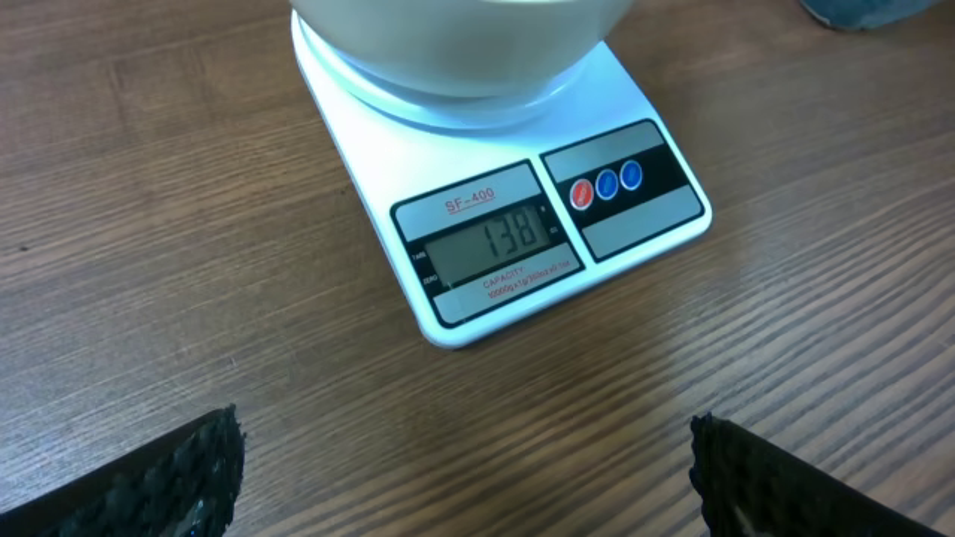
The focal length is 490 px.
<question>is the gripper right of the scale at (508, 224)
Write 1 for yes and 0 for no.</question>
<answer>0</answer>
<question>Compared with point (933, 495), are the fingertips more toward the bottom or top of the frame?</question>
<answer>Top.</answer>
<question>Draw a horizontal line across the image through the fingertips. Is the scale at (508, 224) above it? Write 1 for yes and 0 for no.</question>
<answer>1.</answer>
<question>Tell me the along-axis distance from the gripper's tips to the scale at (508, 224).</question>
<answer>Approx. 12.2 cm.</answer>
